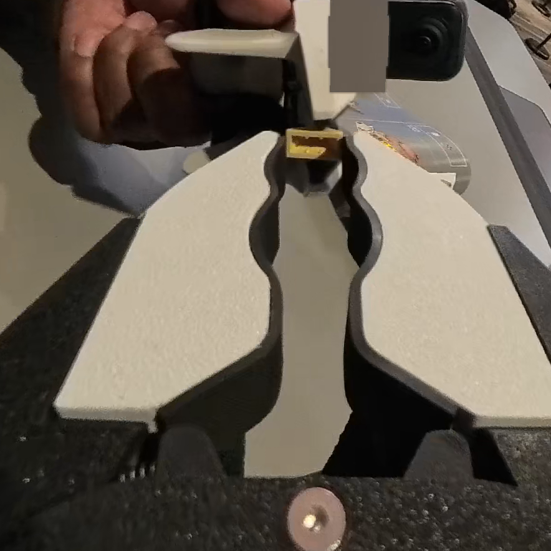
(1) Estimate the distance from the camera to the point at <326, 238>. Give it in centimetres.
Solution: 32.9
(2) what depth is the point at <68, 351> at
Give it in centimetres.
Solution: 7.7
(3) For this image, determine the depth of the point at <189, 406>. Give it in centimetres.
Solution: 7.1
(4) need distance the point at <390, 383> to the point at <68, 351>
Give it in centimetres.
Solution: 4.5
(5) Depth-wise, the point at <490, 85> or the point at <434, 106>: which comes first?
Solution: point at <434, 106>
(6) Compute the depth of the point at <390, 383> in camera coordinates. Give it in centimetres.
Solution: 7.2
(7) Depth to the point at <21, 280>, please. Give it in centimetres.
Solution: 23.2
